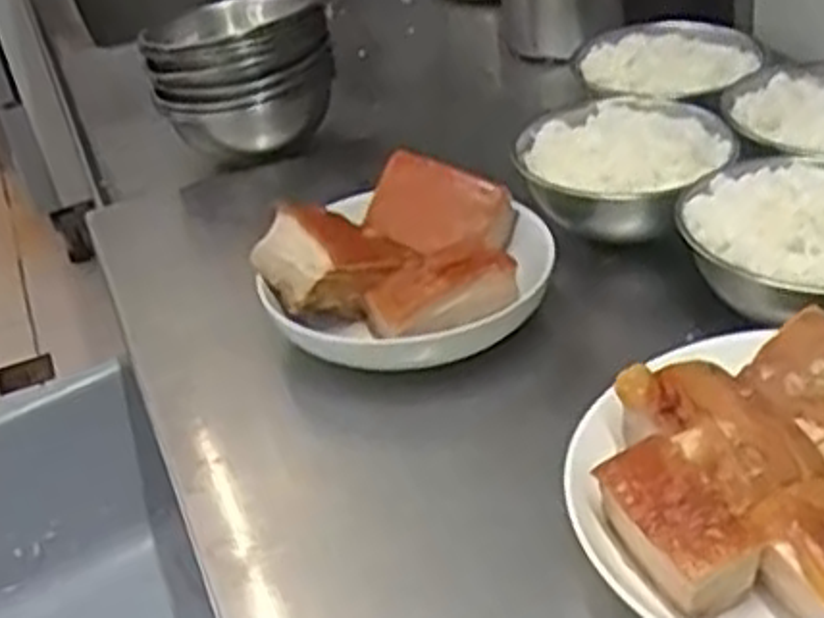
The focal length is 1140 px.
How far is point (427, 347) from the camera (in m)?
0.761
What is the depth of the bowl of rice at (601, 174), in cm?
89.2
